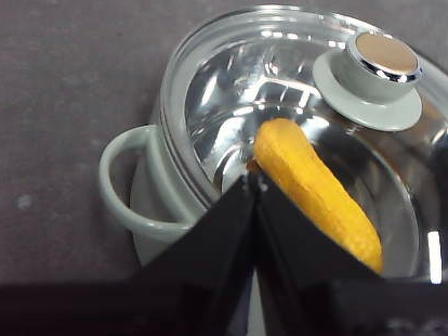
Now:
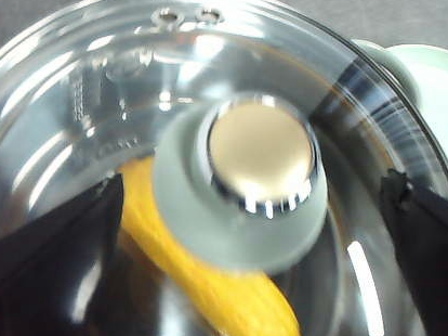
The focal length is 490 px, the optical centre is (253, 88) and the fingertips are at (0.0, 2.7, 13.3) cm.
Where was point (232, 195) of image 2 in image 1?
[370, 67]
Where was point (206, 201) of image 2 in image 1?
[347, 88]
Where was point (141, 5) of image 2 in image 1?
[303, 16]
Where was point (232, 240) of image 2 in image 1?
[360, 108]
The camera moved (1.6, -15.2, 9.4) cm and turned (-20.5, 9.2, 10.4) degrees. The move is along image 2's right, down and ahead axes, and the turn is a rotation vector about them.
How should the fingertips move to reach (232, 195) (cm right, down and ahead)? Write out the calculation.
In image 1: (370, 67)
Lens distortion: small
With the camera's turn undone = (370, 67) rotated by (20.5, -9.2, -10.4) degrees = (273, -132)
Shift in y = -132 - 195 = -327 px
Pixels from centre = -132 - 88 = -220 px
Depth = (focal length * move down - pixels from centre * move ahead) / shift = (490 * (-15.2) - (-220) * 9.4) / (-327) = (-7448 - (-2068)) / (-327) = -5380 / (-327) = 16.5 cm
Right of the camera = (x - centre x) * depth / focal length = (232 - 253) * 16.5 / 490 = -0.7 cm
Down from the camera = (y - centre y) * depth / focal length = (195 - 88) * 16.5 / 490 = 3.6 cm
Offset = (right, down, depth) - fingertips = (-0.7, 3.6, 16.5) - (0.0, 2.7, 13.3) = (-0.7, 0.9, 3.2) cm
Between the fingers? no
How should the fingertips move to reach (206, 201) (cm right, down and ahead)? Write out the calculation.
In image 1: (347, 88)
Lens distortion: small
With the camera's turn undone = (347, 88) rotated by (20.5, -9.2, -10.4) degrees = (252, -104)
Shift in y = -104 - 201 = -305 px
Pixels from centre = -104 - 88 = -192 px
Depth = (focal length * move down - pixels from centre * move ahead) / shift = (490 * (-15.2) - (-192) * 9.4) / (-305) = (-7448 - (-1804.8)) / (-305) = -5643.2 / (-305) = 18.5 cm
Right of the camera = (x - centre x) * depth / focal length = (206 - 253) * 18.5 / 490 = -1.8 cm
Down from the camera = (y - centre y) * depth / focal length = (201 - 88) * 18.5 / 490 = 4.3 cm
Offset = (right, down, depth) - fingertips = (-1.8, 4.3, 18.5) - (0.0, 2.7, 13.3) = (-1.8, 1.6, 5.2) cm
Between the fingers? no
